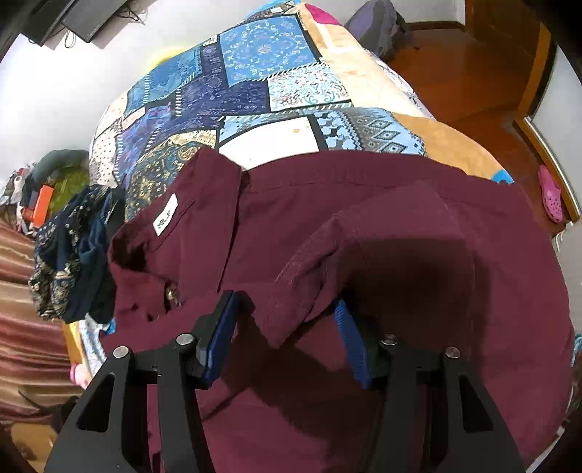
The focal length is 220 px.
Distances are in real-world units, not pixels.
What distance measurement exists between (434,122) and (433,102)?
85.5cm

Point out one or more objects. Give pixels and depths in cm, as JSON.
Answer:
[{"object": "bed", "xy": [269, 84], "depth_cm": 34.0}]

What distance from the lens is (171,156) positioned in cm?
23.3

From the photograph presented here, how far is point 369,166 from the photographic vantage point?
0.134 m

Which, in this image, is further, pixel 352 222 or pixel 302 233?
pixel 302 233

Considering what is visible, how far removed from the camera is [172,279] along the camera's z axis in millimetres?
193

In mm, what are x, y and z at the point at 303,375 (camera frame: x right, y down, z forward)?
(11, 73, 108)

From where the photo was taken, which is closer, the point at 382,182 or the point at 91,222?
the point at 382,182

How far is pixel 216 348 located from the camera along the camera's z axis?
76 mm

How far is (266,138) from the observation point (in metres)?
0.173

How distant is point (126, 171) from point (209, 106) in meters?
0.220

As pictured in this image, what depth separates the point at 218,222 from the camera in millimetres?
163

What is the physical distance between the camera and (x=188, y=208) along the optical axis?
0.177m

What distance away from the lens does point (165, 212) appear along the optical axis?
0.662ft

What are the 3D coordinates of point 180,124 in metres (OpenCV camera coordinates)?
(-0.154, -0.173, 0.275)

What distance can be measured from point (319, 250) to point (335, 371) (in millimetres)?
67

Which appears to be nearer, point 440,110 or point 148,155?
point 148,155

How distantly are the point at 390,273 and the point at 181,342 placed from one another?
0.092 m
